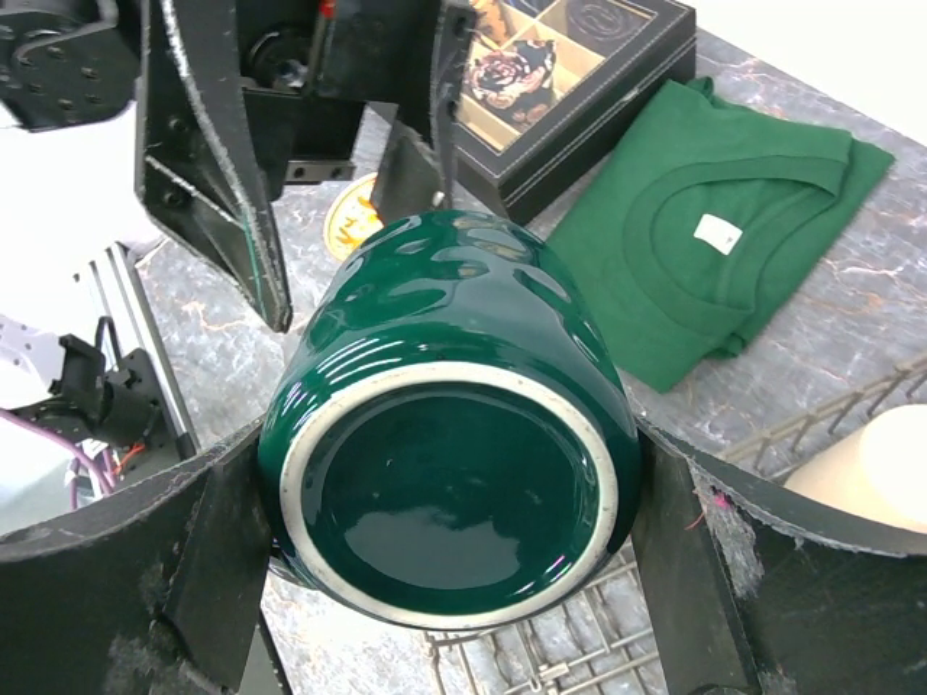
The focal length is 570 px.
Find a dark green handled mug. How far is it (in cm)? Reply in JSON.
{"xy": [452, 455], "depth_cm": 11.3}
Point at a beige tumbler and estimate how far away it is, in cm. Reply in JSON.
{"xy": [871, 477], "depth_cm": 27.2}
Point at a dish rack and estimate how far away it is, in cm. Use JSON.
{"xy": [590, 645], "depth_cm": 40.9}
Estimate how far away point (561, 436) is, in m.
0.110
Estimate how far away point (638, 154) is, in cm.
53.2
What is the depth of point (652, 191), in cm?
51.2
